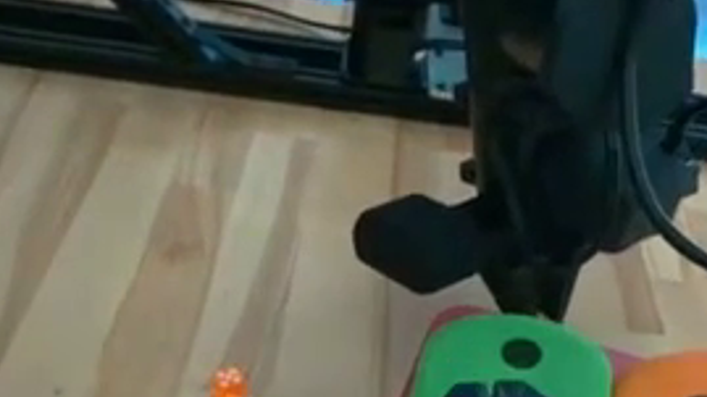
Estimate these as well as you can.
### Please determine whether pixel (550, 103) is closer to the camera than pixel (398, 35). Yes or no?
Yes

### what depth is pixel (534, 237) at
I'd estimate 14.3 inches.

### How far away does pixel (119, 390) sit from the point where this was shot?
I'd say 16.3 inches.

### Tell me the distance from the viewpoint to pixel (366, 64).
About 24.8 inches.

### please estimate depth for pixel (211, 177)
The depth is 22.2 inches.

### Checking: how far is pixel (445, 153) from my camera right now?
Somewhere near 24.3 inches.

